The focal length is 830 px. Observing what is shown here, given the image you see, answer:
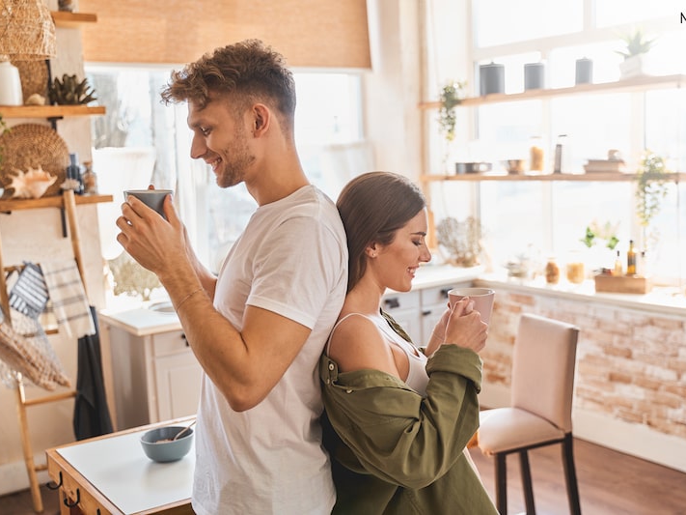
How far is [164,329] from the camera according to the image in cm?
393

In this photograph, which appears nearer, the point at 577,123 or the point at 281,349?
the point at 281,349

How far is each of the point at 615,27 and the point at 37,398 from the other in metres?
3.57

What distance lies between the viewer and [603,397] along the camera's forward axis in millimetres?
4364

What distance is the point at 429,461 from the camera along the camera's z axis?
1502 mm

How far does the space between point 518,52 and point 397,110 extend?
86cm

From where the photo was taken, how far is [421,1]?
5.36 metres

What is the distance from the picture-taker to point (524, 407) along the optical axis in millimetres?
3402

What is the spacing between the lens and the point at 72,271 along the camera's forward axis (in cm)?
399

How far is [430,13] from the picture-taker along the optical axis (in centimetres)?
535

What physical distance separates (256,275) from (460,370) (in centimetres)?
42

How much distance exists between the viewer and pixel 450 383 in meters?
1.54

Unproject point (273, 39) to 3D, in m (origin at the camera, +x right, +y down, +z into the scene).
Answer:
(-0.42, -1.32, 5.05)

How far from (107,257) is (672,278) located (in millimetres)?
3030

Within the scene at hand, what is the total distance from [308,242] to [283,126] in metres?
0.26

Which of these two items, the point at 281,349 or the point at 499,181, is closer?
the point at 281,349

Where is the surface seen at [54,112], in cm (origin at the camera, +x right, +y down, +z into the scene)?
(-138, -69, 400)

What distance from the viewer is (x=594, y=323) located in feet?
14.3

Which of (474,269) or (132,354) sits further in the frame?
(474,269)

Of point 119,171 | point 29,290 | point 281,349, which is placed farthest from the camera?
point 119,171

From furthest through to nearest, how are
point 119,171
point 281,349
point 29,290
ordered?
point 119,171, point 29,290, point 281,349

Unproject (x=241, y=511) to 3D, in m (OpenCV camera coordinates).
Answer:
(-0.18, 0.46, 1.52)

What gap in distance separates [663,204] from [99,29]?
10.2ft
